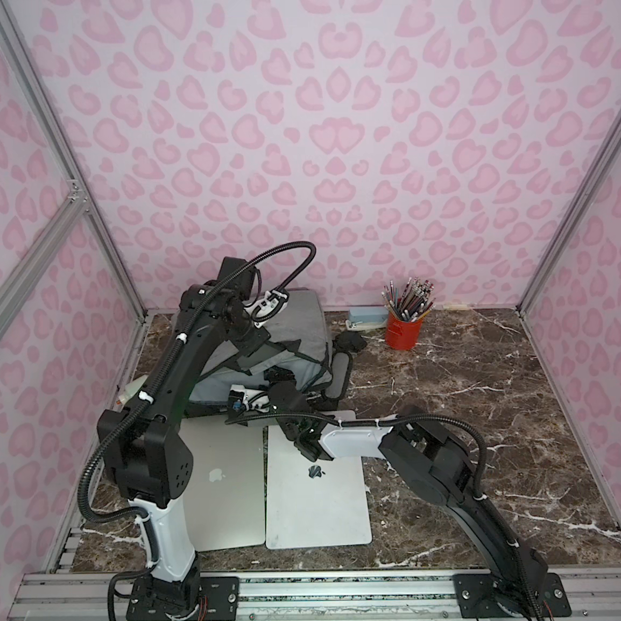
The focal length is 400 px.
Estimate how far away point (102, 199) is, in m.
0.992
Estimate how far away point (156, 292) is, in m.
1.218
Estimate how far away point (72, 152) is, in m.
0.897
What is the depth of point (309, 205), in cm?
101.7
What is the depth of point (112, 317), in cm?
113.7
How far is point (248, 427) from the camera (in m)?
0.959
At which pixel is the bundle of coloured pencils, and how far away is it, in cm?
(416, 300), 104.2 cm
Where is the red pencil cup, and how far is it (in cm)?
(399, 333), 108.3 cm
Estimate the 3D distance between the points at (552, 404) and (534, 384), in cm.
6.5
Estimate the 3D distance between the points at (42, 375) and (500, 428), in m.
1.045
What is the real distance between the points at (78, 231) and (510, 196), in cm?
106.1
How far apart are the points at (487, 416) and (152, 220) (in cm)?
98.5
